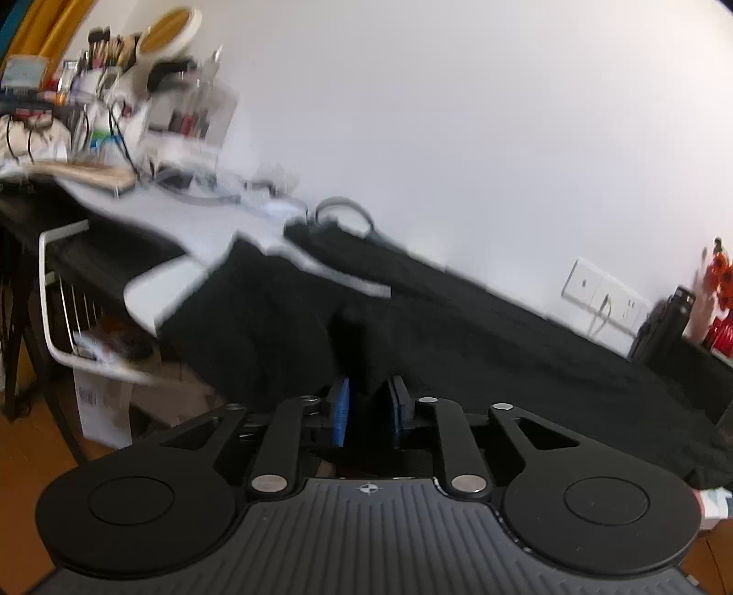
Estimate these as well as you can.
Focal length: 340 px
The spot at pixel (278,94) appears at a camera distance of 68 cm.
Seen from the camera, the spot at pixel (334,192) lies at a depth of 73 cm.
The distance between the lens and the spot at pixel (541,55) is 55 cm.
In the depth comparison of the spot at pixel (174,251) and the spot at pixel (517,198), the closer one is the spot at pixel (174,251).
Relative to the spot at pixel (110,189), the spot at pixel (105,127) is further back by 19 cm.
